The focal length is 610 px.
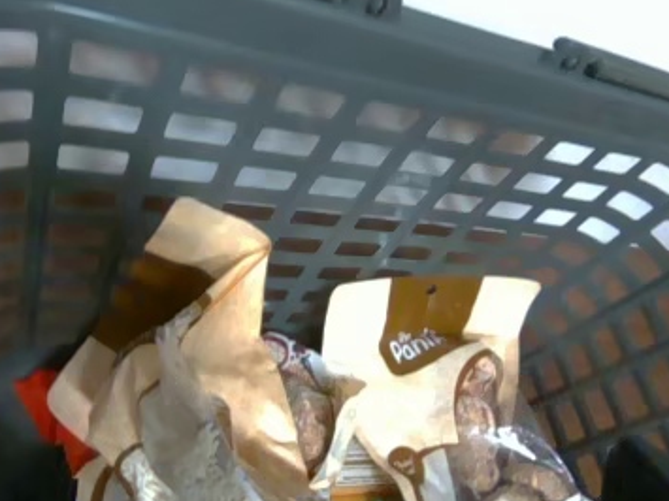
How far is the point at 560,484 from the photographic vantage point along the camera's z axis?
342 millimetres

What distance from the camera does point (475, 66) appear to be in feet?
0.794

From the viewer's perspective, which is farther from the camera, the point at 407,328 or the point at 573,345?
the point at 573,345

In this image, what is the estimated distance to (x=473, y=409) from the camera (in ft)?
1.195

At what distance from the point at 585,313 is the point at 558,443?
8.9cm

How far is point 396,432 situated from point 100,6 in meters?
0.259

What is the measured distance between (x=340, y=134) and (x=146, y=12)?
94 millimetres

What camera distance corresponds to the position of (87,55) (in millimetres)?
189

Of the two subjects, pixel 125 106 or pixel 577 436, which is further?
pixel 577 436

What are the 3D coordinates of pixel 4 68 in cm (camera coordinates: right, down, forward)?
(-10.0, -5.5, 18.0)

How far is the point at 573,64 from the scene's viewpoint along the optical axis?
0.262 m

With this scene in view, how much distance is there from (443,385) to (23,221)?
0.808ft

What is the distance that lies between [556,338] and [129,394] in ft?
0.947

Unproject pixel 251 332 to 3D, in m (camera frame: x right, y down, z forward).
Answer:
(-0.038, 0.037, 0.275)

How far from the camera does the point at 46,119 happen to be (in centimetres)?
20.3

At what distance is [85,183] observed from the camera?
23.3 centimetres

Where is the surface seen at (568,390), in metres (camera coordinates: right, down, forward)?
(0.153, 0.093, 0.410)

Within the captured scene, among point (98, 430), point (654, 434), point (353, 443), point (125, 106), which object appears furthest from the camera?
point (654, 434)

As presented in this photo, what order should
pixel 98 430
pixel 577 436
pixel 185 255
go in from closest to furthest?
pixel 98 430
pixel 185 255
pixel 577 436

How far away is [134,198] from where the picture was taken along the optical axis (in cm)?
24.9

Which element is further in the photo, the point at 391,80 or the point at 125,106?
the point at 391,80

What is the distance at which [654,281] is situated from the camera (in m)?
0.369

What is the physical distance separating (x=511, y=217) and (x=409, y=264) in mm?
62
